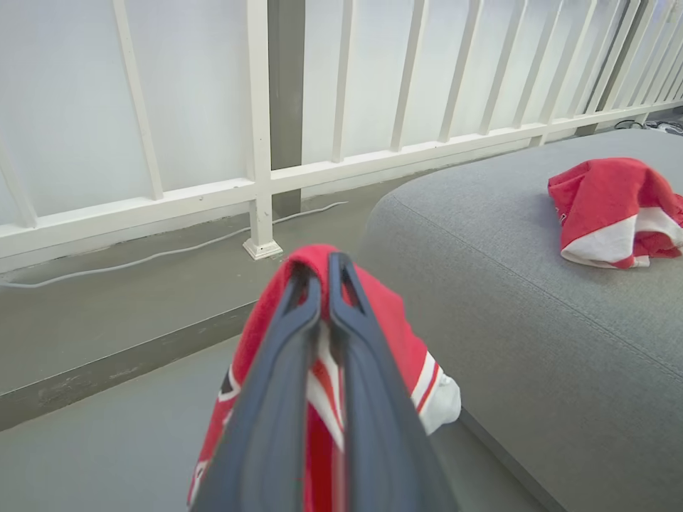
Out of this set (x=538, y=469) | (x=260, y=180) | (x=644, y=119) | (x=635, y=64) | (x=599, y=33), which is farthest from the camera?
(x=644, y=119)

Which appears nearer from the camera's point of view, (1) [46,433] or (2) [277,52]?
(1) [46,433]

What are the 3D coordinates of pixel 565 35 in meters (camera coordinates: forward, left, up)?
(1.222, -0.780, 0.769)

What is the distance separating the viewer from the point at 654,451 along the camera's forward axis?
0.33 metres

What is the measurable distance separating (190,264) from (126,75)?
1.257ft

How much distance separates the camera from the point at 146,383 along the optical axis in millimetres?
569

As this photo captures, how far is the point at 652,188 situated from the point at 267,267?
0.62 meters

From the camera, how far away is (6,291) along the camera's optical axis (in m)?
0.60

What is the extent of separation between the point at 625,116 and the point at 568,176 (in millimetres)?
1888

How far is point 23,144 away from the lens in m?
0.59

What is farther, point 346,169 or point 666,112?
point 666,112

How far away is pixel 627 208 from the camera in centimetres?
37.2

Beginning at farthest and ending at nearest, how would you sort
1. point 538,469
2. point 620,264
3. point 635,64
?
point 635,64 > point 538,469 > point 620,264

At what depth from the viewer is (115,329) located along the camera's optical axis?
564mm

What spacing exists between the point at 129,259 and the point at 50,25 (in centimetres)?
45.6

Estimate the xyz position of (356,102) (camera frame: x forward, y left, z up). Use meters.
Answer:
(0.992, -0.043, 0.441)

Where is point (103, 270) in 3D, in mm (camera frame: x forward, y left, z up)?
(663, 483, -30)

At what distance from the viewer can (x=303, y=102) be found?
2.890 feet

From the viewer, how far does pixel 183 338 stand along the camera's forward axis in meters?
0.60

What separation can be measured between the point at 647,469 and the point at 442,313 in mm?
243

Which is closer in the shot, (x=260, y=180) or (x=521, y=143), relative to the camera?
(x=260, y=180)

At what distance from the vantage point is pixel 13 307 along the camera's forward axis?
56.8 cm

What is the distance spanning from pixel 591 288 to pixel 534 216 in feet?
0.40
